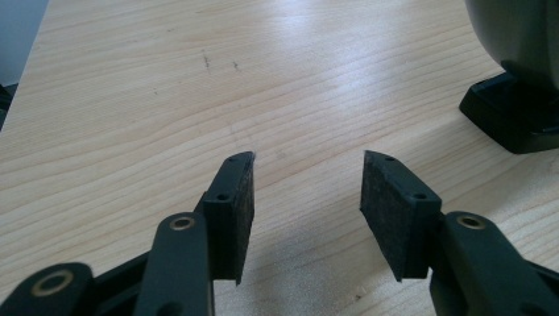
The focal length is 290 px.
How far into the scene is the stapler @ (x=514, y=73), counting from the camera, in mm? 132mm.
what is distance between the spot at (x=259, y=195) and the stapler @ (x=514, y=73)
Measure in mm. 134mm.
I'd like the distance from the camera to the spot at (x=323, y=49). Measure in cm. 22.9cm.
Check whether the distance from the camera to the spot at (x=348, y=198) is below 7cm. No.
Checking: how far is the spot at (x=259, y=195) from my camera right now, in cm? 14.5cm.
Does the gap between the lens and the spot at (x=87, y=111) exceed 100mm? Yes.
